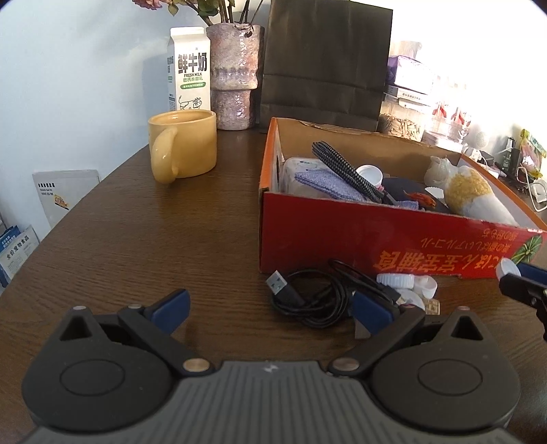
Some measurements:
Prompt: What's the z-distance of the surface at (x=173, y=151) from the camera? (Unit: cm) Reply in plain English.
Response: From the lens, the surface at (x=173, y=151) is about 28.7 cm away.

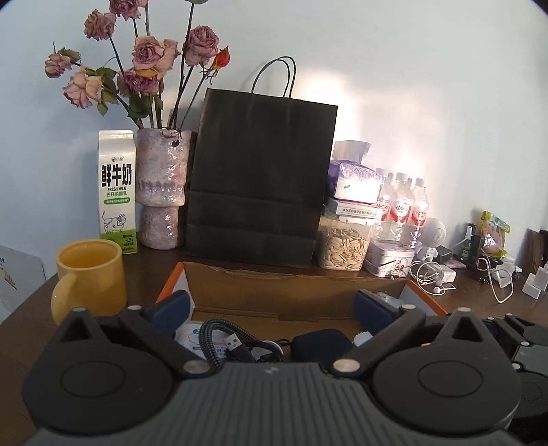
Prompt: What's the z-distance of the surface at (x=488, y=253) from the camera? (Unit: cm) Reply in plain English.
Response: From the lens, the surface at (x=488, y=253) is about 64.1 cm away.

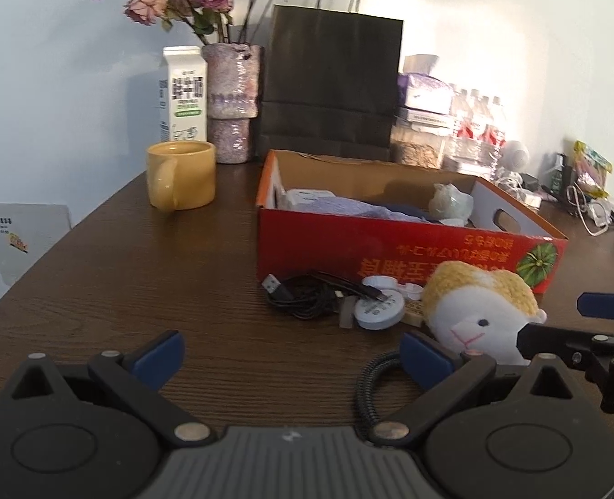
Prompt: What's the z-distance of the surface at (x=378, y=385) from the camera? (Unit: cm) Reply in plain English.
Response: From the lens, the surface at (x=378, y=385) is about 20.7 cm away.

